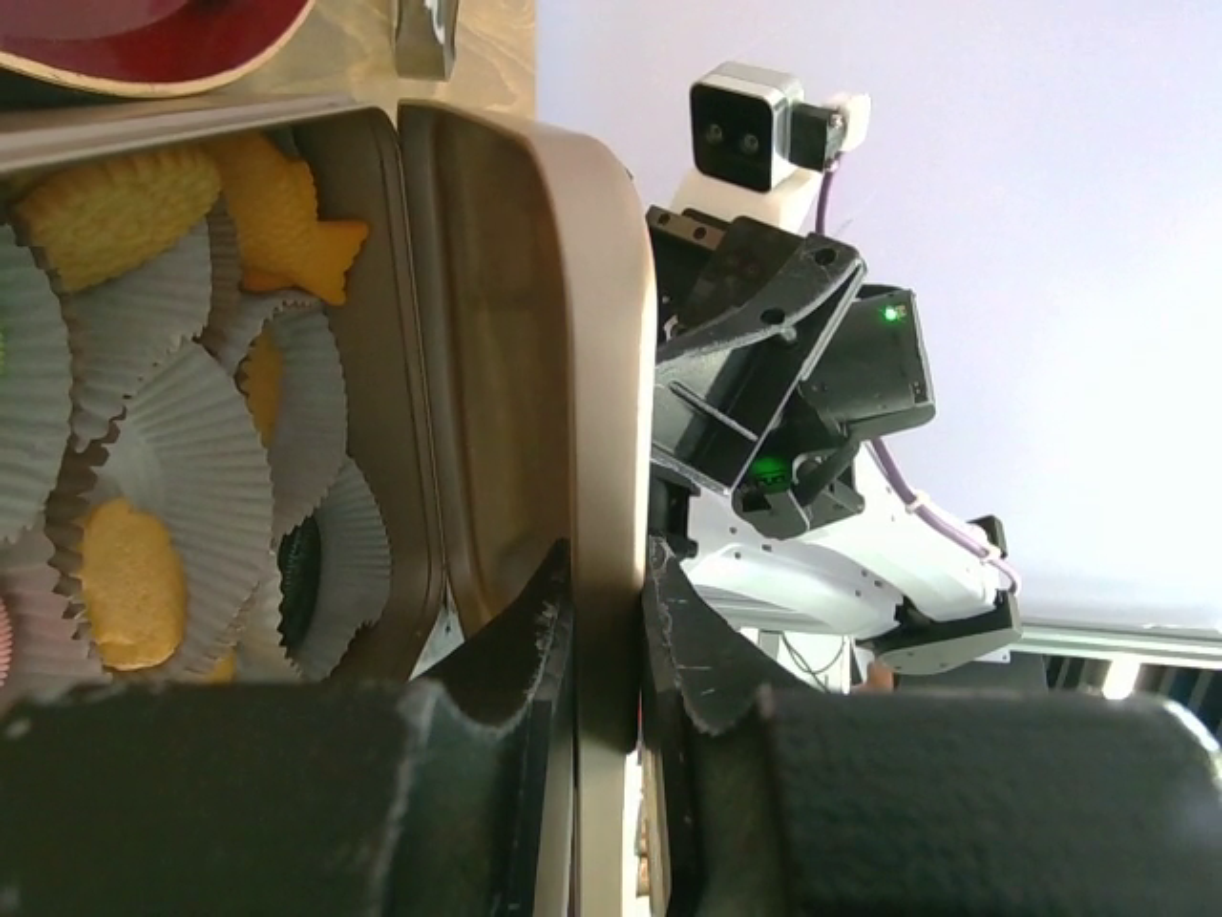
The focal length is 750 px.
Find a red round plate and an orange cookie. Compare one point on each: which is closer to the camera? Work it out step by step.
Red round plate: pixel (100, 46), depth ~ 17.2 cm
Orange cookie: pixel (298, 249), depth ~ 22.1 cm
Compare the depths: 17.2 < 22.1
Closer: red round plate
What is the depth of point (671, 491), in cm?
52.3
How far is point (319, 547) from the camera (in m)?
0.28
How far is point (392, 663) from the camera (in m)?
0.27
